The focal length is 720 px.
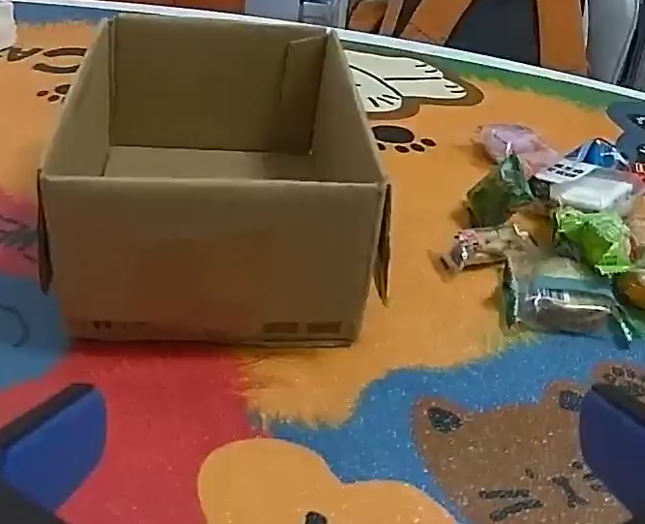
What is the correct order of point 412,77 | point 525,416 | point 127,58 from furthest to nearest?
point 412,77 → point 127,58 → point 525,416

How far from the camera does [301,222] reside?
32.0 cm

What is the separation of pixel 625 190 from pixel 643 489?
1.375ft

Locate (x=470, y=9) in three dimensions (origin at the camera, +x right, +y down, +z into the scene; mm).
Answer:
(219, -375, 1016)

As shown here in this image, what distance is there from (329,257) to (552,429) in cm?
13.8

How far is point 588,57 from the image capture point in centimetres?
101.5

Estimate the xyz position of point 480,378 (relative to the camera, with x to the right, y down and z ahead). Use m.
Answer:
(0.081, 0.060, 0.363)

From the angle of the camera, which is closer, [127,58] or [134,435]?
[134,435]

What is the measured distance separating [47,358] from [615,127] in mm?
562

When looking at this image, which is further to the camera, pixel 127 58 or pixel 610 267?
pixel 127 58

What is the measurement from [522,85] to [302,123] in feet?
1.103

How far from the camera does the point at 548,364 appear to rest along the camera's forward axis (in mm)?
375

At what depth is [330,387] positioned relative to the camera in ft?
1.148

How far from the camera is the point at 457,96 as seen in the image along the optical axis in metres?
0.691

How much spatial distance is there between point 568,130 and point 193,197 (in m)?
0.455

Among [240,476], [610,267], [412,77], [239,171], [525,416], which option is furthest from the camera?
[412,77]

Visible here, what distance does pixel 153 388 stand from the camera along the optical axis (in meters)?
0.339

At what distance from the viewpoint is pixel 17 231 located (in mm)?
435

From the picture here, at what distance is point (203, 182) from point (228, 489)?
131mm

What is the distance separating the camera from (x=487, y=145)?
0.546 m

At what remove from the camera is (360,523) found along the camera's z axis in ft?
0.937

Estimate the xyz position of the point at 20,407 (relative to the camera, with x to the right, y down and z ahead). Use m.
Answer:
(-0.143, 0.070, 0.317)

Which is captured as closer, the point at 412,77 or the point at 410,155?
the point at 410,155
